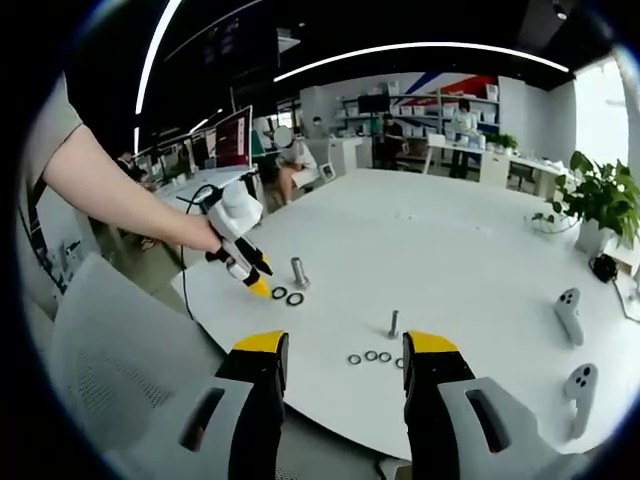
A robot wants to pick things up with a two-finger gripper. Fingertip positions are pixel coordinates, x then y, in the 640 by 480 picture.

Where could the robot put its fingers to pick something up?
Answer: [[289, 277], [309, 268]]

